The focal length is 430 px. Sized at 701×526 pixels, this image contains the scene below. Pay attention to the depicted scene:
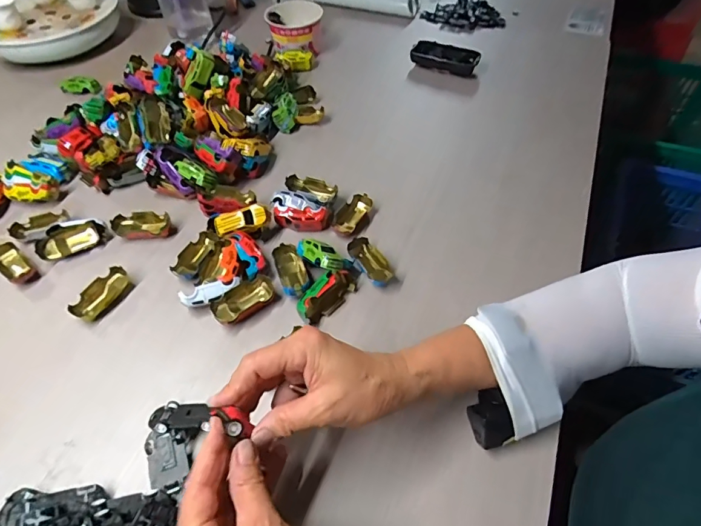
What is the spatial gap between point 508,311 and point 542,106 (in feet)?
2.041

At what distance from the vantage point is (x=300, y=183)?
54.7 cm

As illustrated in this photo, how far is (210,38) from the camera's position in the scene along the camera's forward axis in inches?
32.63

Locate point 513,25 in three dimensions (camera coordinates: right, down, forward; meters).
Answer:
(0.281, -0.410, 0.748)

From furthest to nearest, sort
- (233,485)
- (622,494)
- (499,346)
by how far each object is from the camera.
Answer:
(499,346) > (233,485) > (622,494)

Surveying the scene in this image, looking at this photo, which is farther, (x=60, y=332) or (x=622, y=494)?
(x=60, y=332)

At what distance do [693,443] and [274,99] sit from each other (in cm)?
63.2

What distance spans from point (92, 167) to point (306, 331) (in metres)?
0.402

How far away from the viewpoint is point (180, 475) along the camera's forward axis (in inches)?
13.60

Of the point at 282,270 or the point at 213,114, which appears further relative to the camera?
the point at 213,114

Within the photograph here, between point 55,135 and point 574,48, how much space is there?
80.1 centimetres

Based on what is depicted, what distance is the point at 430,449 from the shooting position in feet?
1.176

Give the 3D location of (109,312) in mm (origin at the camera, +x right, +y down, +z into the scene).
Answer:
(-255, 53, 457)

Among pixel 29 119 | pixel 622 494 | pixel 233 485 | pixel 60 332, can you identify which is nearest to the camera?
pixel 622 494

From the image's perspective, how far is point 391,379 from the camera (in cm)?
30.9

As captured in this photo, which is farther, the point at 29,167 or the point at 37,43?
the point at 37,43

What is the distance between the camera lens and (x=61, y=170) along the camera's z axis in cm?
57.0

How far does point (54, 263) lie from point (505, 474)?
0.516 meters

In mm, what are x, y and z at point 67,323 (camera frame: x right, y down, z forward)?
(-295, 63, 451)

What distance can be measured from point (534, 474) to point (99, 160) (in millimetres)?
576

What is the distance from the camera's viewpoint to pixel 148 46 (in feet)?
2.658

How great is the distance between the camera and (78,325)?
1.465 ft

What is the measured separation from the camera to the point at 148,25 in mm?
857
